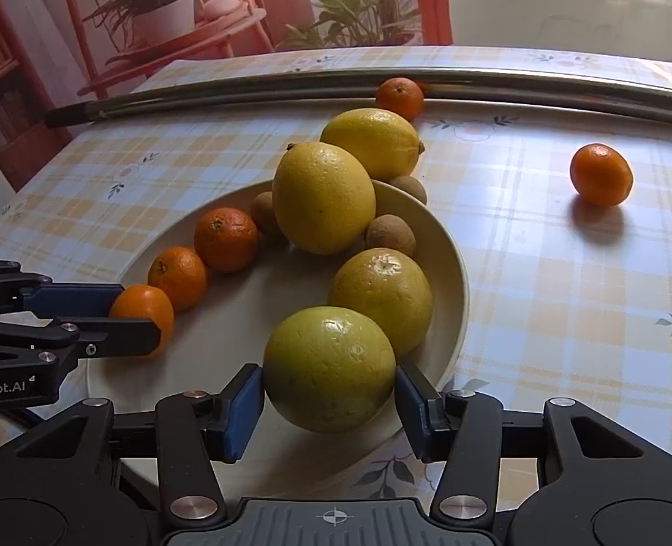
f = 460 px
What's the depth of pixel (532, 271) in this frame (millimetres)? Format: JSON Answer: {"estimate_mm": 226}
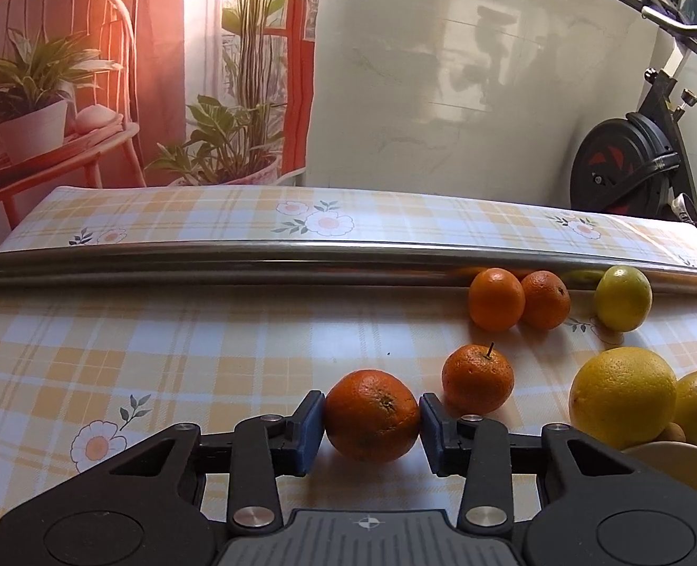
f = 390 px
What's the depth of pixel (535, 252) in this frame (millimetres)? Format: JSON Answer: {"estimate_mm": 253}
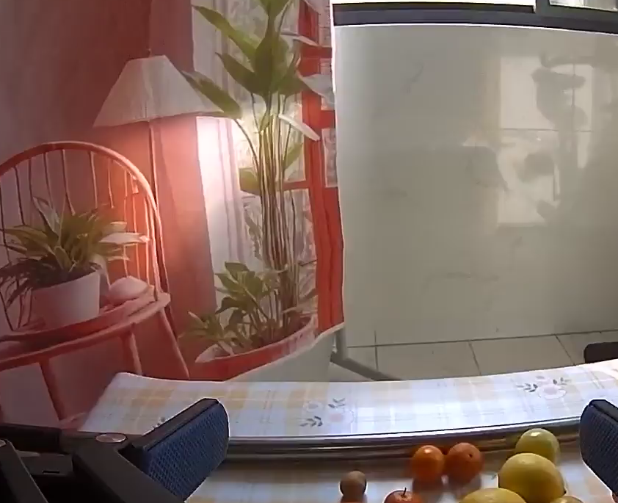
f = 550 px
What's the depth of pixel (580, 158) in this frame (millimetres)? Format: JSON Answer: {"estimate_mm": 1505}
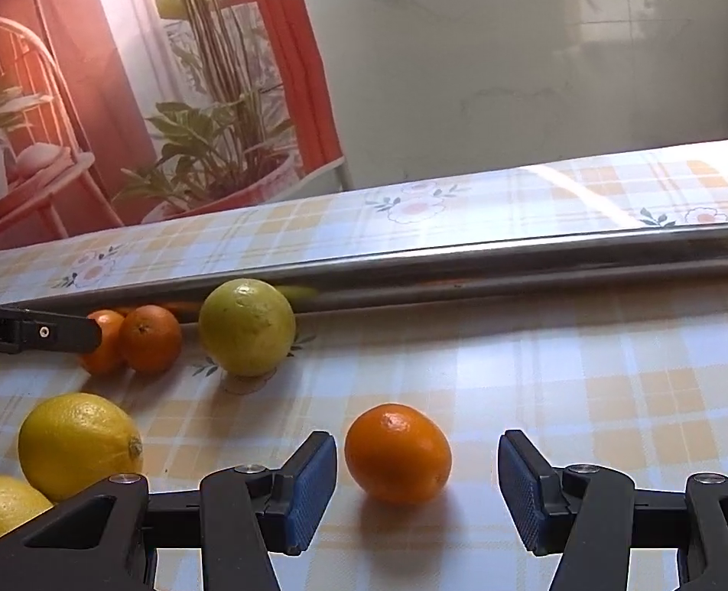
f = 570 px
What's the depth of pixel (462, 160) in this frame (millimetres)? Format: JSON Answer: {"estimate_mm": 1407}
